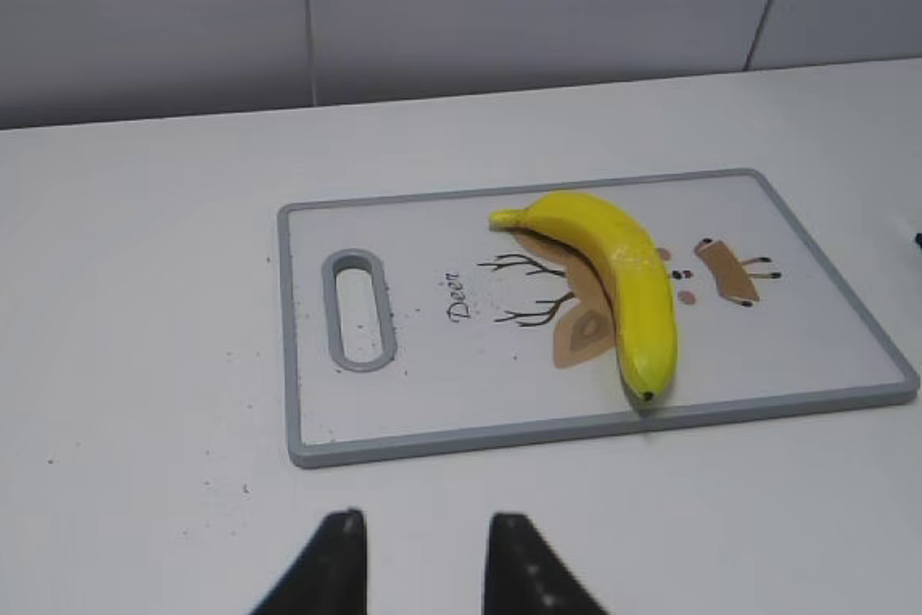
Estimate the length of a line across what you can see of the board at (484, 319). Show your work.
Physical size ~ 36.4 cm
Edges: (283, 337), (849, 289)
Apparent size = sqrt((849 - 283)**2 + (337 - 289)**2) = 568 px
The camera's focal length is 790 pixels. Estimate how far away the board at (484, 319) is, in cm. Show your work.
Depth = focal length * physical size / apparent size = 790 * 36.4 / 568 = 50.6 cm
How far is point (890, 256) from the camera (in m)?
0.547
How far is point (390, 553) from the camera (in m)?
0.388
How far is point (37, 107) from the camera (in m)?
0.672
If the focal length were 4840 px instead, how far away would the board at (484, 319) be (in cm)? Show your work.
Depth = focal length * physical size / apparent size = 4840 * 36.4 / 568 = 310.2 cm
